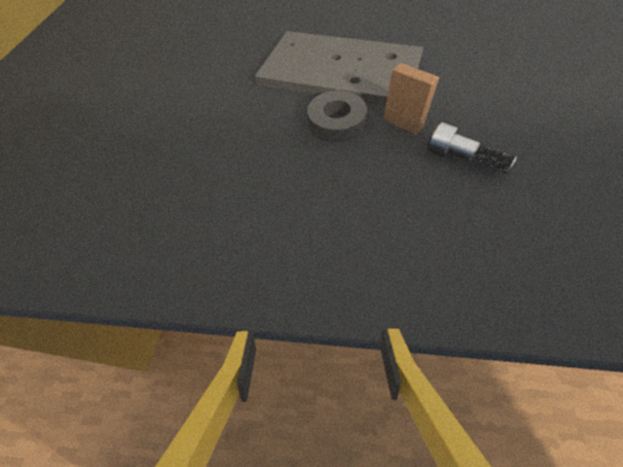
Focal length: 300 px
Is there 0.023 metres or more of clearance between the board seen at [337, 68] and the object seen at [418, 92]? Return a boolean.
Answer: False
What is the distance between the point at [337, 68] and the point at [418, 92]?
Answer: About 0.140 metres.
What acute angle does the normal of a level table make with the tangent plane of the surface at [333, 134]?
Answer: About 1°.
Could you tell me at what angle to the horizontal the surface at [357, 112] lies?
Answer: About 0°.
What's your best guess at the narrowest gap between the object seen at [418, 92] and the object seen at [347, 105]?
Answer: About 0.022 metres.
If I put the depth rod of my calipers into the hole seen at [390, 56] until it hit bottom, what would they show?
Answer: About 0.007 metres.
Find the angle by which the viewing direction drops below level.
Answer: About 60°.
